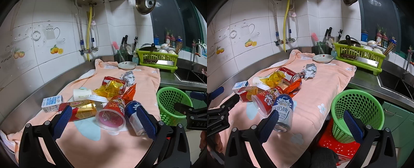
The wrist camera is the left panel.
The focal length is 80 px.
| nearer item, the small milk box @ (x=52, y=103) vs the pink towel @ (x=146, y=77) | small milk box |
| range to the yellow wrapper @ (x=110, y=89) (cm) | 29.8 |
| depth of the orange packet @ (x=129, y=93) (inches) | 12.4 |
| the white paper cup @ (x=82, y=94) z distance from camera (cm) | 34.0 |
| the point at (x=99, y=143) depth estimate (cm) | 18.6 |
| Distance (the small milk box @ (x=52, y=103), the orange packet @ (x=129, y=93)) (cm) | 33.4 |
